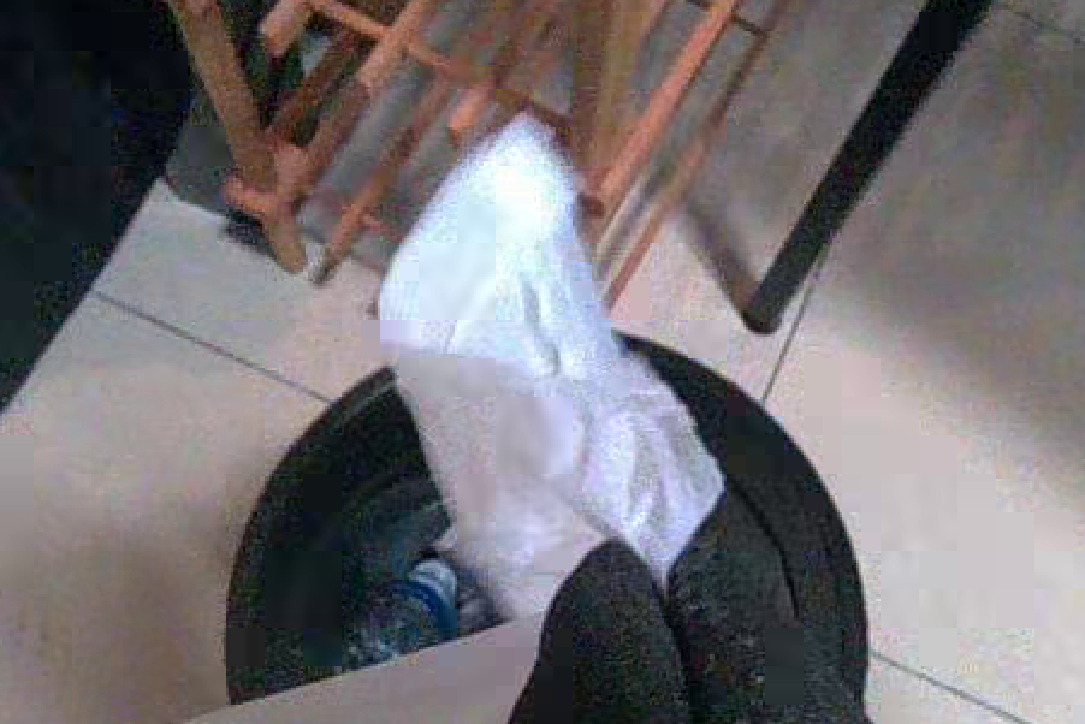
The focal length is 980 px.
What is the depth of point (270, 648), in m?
0.401
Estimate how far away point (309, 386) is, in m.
0.638
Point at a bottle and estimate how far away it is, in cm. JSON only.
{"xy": [410, 614], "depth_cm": 54.5}
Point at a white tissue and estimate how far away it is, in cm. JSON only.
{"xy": [559, 446], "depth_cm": 11.6}
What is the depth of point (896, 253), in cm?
71.9
